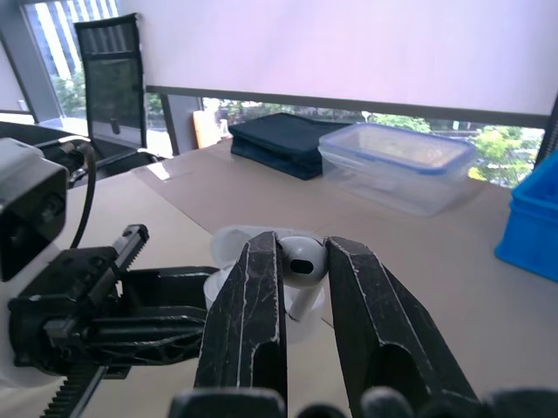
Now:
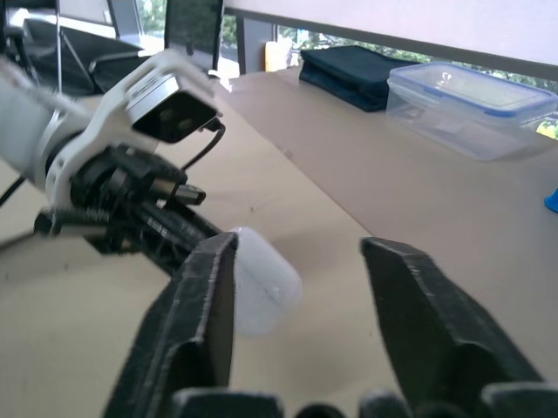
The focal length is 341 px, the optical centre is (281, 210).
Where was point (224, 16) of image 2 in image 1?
[146, 92]
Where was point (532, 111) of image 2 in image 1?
[459, 163]
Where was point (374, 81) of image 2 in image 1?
[305, 150]
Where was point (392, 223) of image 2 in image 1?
hidden
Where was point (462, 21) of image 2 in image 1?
[374, 79]
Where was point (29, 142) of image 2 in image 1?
out of view
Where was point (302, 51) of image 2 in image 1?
[229, 126]
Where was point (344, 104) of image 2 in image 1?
[281, 173]
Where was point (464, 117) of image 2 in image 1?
[400, 180]
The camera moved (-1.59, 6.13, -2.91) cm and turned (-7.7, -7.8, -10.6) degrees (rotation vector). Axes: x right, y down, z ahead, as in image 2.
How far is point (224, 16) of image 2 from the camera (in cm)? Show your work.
In image 1: (146, 92)
Lens distortion: small
Without the rotation = (146, 92) rotated by (7.7, 7.8, 10.6) degrees = (219, 24)
Disparity in y = 24 − 16 = 8 px, too small to triangulate
Depth by eye ≈ 130.5 cm
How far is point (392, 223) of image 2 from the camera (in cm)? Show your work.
In image 1: hidden, so can't triangulate
Depth by eye ≈ 36.8 cm
